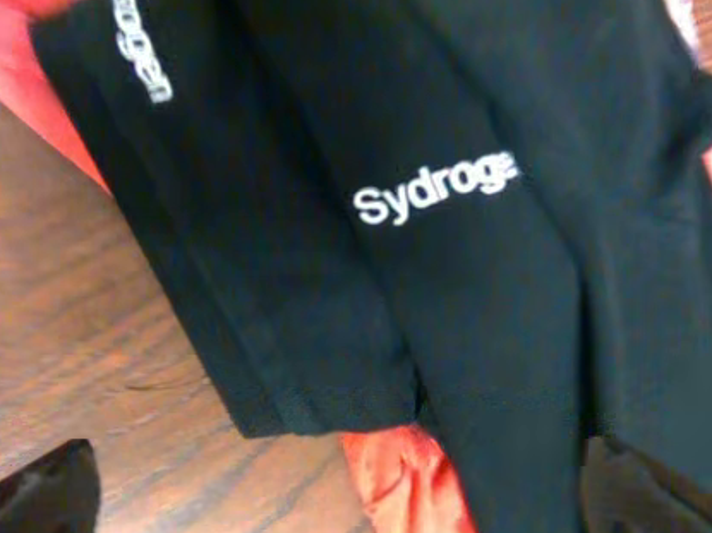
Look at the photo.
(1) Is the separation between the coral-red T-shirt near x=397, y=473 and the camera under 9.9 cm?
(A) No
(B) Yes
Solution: (A)
